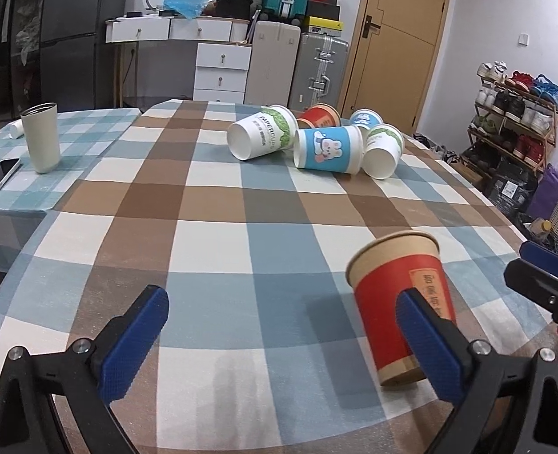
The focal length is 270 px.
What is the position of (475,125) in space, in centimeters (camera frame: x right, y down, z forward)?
(178.6, -89.6, 190.4)

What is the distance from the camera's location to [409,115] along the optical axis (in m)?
2.903

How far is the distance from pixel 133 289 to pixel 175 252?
0.187 feet

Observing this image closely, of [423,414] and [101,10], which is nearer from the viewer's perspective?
[423,414]

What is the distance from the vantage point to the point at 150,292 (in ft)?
0.340

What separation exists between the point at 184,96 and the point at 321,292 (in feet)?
7.681

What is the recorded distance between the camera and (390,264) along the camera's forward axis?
0.536 feet

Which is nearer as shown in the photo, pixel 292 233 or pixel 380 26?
pixel 292 233

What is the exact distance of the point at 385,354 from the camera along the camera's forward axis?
147mm

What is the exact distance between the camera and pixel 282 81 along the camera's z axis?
66.58 inches

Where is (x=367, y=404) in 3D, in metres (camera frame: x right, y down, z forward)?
(0.060, 0.122, 0.152)

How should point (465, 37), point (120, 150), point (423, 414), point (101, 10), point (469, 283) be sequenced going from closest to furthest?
1. point (423, 414)
2. point (469, 283)
3. point (120, 150)
4. point (101, 10)
5. point (465, 37)

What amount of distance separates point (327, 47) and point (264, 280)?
1893 mm

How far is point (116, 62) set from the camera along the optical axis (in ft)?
5.504

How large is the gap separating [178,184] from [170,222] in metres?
0.080

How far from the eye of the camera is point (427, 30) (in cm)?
227.0

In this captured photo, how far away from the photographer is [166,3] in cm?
126.9

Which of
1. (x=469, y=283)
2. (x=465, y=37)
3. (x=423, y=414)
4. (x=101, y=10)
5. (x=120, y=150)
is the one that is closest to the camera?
(x=423, y=414)

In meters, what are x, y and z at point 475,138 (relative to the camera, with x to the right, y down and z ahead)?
(1.936, -0.843, 2.093)

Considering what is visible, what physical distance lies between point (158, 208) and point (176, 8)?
177.9cm

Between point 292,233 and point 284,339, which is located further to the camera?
point 292,233

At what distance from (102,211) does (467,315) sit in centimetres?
41.0

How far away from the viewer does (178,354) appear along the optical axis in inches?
6.39
